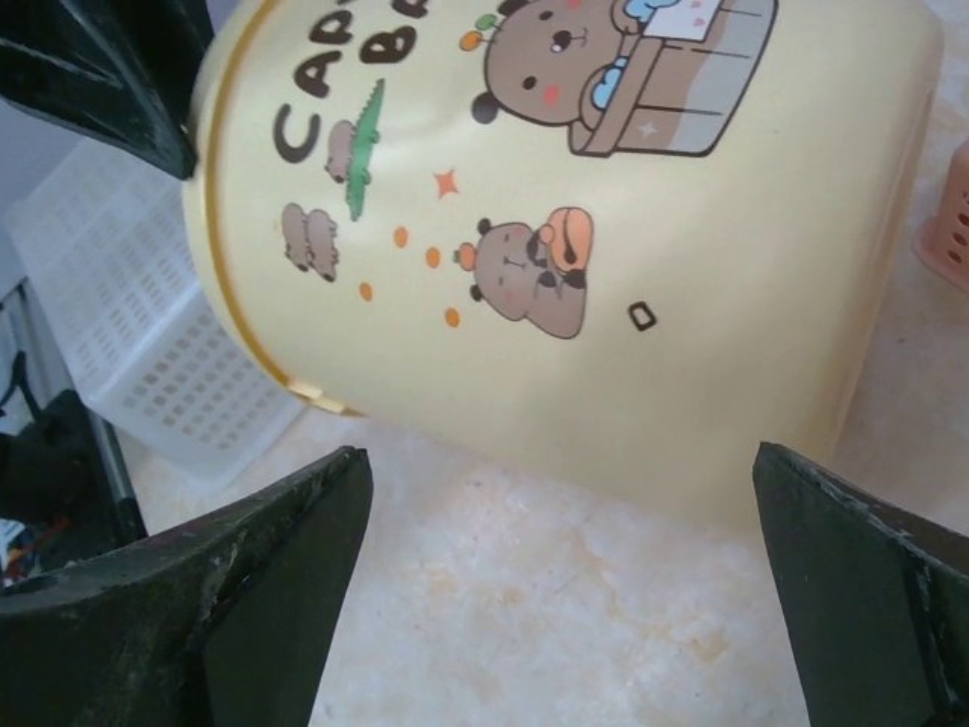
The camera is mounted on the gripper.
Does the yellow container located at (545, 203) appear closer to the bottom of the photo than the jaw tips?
No.

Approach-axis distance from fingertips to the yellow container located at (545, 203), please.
Roughly 7.6 cm.

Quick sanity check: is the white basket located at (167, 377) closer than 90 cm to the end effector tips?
yes

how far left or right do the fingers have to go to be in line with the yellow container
Around 0.6 cm to the left.

